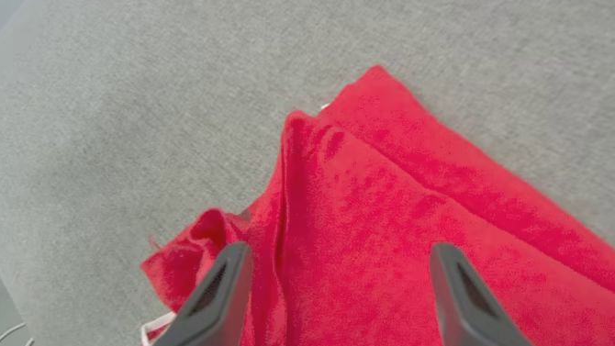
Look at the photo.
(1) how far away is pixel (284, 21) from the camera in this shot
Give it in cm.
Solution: approx. 28.0 centimetres
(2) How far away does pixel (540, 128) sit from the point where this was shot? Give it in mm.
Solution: approx. 180 millimetres
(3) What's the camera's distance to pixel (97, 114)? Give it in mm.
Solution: approx. 323 millimetres
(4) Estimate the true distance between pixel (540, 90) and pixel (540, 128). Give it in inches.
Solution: approx. 0.7 inches
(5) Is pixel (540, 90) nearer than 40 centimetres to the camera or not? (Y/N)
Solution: Y
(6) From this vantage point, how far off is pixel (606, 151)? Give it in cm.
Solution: approx. 16.5 centimetres
